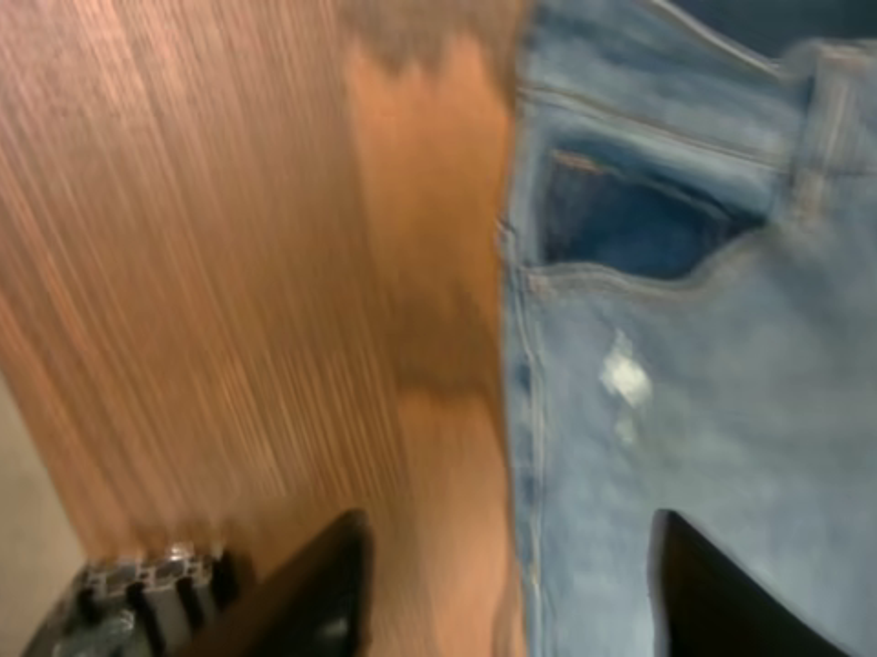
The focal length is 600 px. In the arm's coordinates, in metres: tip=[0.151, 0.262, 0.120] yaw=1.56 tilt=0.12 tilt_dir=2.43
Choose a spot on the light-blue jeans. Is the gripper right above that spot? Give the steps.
Light-blue jeans: at (808, 365)
Where the gripper would land: (485, 292)
Gap right in the picture ≈ 0.132 m
Gap up in the picture ≈ -0.035 m
Picture right, in the arm's axes = (cos(yaw), sin(yaw)) = (cos(1.56), sin(1.56)) = (0.011, 1.000)
Picture up, in the arm's axes = (-sin(yaw), cos(yaw)) = (-1.000, 0.011)
Move = gap right × picture right + gap up × picture up = 0.132 × (0.011, 1.000) + (-0.035) × (-1.000, 0.011) = (0.036, 0.132) m
Target = tip + move = (0.151, 0.262) + (0.036, 0.132) = (0.187, 0.394) m
Distance to move = √(0.036² + 0.132²) = 0.137 m
Lined up (within 0.02 m)? 0.137 ≥ 0.02, so no
